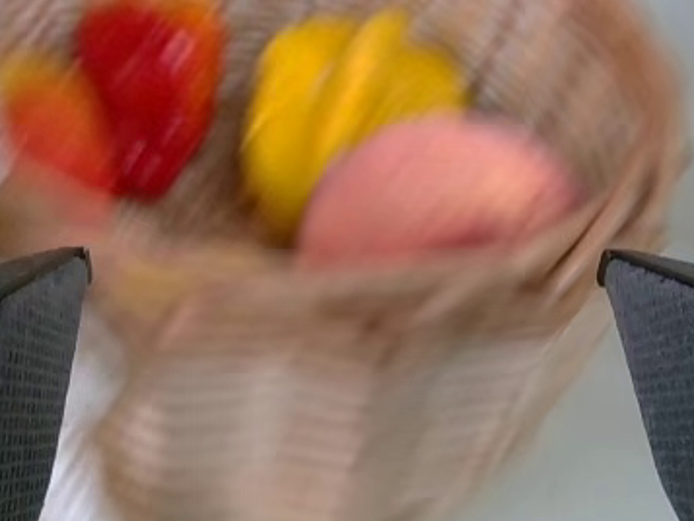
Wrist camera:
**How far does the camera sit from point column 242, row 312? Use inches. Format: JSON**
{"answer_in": 4.4}

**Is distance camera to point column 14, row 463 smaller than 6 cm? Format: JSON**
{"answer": false}

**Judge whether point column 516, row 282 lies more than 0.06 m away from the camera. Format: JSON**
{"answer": true}

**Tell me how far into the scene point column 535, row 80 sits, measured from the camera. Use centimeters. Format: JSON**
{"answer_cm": 23.9}

